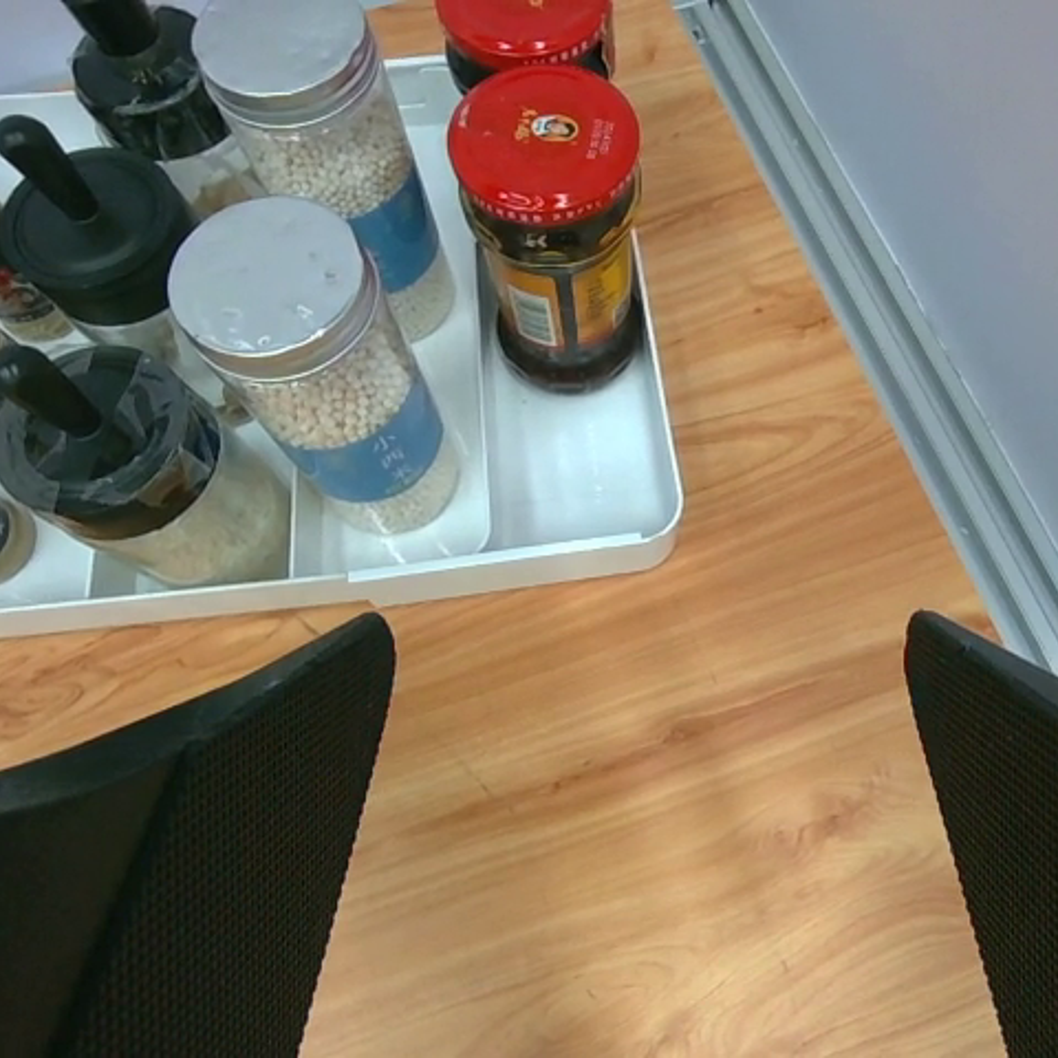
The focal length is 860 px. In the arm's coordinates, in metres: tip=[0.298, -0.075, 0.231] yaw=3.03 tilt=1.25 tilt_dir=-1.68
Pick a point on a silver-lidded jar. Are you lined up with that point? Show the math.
Silver-lidded jar: at (314, 353)
Where the gripper would land if lowered straight down: (645, 771)
Error right in the image: about -0.097 m
Error up in the image: about 0.100 m
Image right, in the arm's axes = (cos(yaw), sin(yaw)) = (cos(3.03), sin(3.03)) = (-0.994, 0.111)
Image up, in the arm's axes = (-sin(yaw), cos(yaw)) = (-0.111, -0.994)
Move = error right * image right + error up * image up = -0.097 * (-0.994, 0.111) + 0.100 * (-0.111, -0.994) = (0.085, -0.110) m
Goal = tip + move = (0.298, -0.075) + (0.085, -0.110) = (0.383, -0.185) m
Length of the move = sqrt(0.085^2 + (-0.110)^2) = 0.139 m
Lined up (within 0.02 m)? 0.139 >= 0.02, so no
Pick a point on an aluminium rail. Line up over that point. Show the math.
Aluminium rail: at (887, 375)
Where the gripper would land if lowered straight down: (645, 771)
Error right in the image: about 0.127 m
Error up in the image: about 0.206 m
Image right, in the arm's axes = (cos(yaw), sin(yaw)) = (cos(3.03), sin(3.03)) = (-0.994, 0.111)
Image up, in the arm's axes = (-sin(yaw), cos(yaw)) = (-0.111, -0.994)
Move = error right * image right + error up * image up = 0.127 * (-0.994, 0.111) + 0.206 * (-0.111, -0.994) = (-0.149, -0.191) m
Goal = tip + move = (0.298, -0.075) + (-0.149, -0.191) = (0.149, -0.266) m
Length of the move = sqrt((-0.149)^2 + (-0.191)^2) = 0.242 m
Already lined up (within 0.02 m)? 0.242 >= 0.02, so no
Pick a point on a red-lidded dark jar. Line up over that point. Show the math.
Red-lidded dark jar: at (545, 221)
Where the gripper would land if lowered straight down: (645, 771)
Error right in the image: about -0.035 m
Error up in the image: about 0.162 m
Image right, in the arm's axes = (cos(yaw), sin(yaw)) = (cos(3.03), sin(3.03)) = (-0.994, 0.111)
Image up, in the arm's axes = (-sin(yaw), cos(yaw)) = (-0.111, -0.994)
Move = error right * image right + error up * image up = -0.035 * (-0.994, 0.111) + 0.162 * (-0.111, -0.994) = (0.017, -0.165) m
Goal = tip + move = (0.298, -0.075) + (0.017, -0.165) = (0.315, -0.240) m
Length of the move = sqrt(0.017^2 + (-0.165)^2) = 0.166 m
Already lined up (within 0.02 m)? 0.166 >= 0.02, so no
